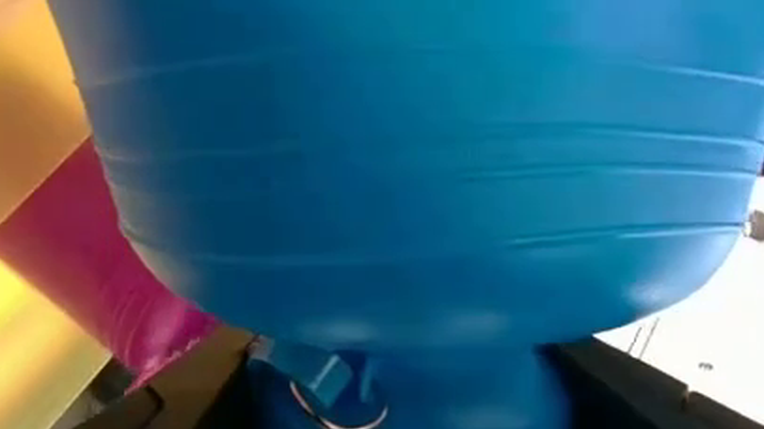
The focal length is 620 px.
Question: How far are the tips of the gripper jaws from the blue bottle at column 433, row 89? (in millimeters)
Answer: 60 millimeters

